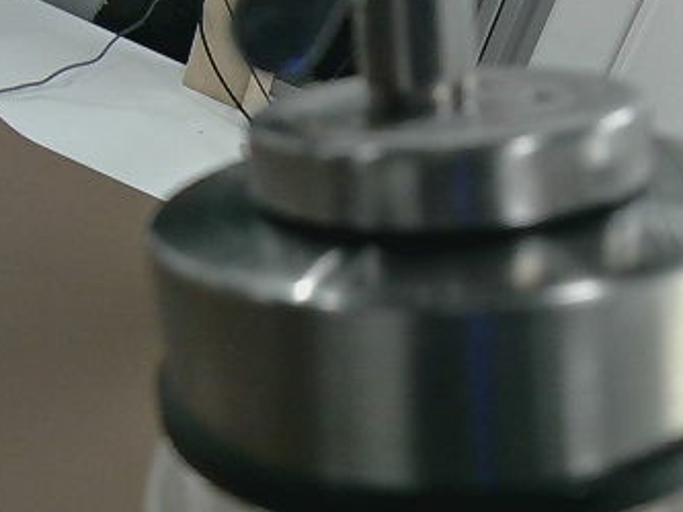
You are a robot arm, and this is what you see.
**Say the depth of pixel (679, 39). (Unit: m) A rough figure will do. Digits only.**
2.33

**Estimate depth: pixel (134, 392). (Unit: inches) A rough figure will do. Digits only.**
20

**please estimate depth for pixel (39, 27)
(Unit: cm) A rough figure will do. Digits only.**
137

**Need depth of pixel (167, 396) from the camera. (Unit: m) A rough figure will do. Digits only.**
0.36

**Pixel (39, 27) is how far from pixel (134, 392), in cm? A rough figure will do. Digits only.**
100

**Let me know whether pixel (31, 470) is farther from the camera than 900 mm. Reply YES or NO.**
NO

